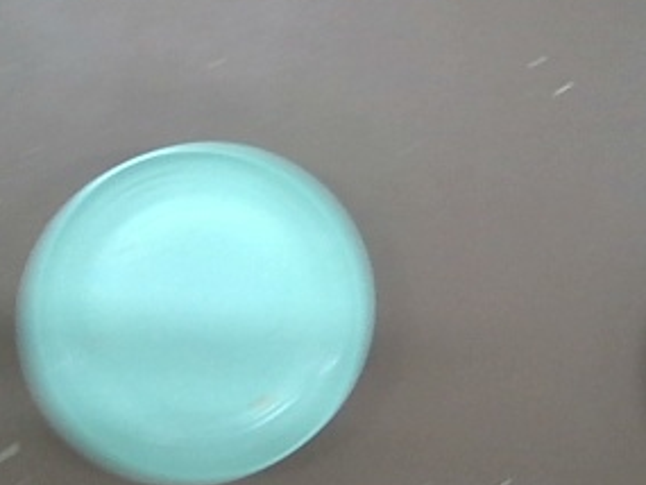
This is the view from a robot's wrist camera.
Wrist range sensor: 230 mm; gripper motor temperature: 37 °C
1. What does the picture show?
A blurry view of a round, pale mint-green plate on a plain grey-brown surface.
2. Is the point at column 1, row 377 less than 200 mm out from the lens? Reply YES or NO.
NO
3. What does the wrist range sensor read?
230 mm
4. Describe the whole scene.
A shiny mint-green plate lies on a grey-brown surface, toward the lower left of the view. The rest of the surface is mostly bare, with a few small light streaks. The image is blurred by motion.
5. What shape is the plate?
Round
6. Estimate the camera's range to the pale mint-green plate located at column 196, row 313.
527 mm
